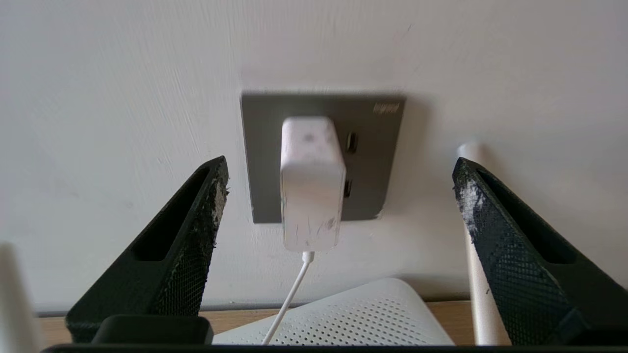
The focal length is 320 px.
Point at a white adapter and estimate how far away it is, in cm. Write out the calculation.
Location: (312, 170)
Endpoints: (280, 184), (344, 184)
Size in pixels = 344 - 280 = 64 px
Real size ≈ 2.9 cm
Depth = focal length * real size / size in pixels = 320 * 2.9 / 64 = 14.5 cm
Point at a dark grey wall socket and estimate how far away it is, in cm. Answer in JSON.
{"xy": [365, 115], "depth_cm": 17.3}
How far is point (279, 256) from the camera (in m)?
0.25
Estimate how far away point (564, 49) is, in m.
0.16
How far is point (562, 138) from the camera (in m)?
0.19
